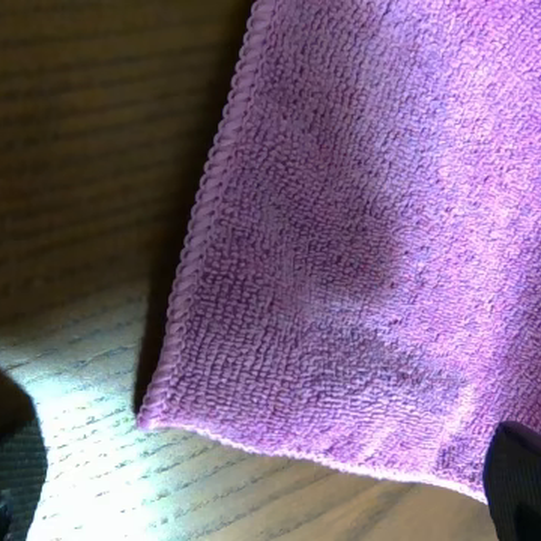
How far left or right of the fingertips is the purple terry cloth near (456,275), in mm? 57 right
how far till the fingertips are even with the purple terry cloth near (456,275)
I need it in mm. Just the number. 52
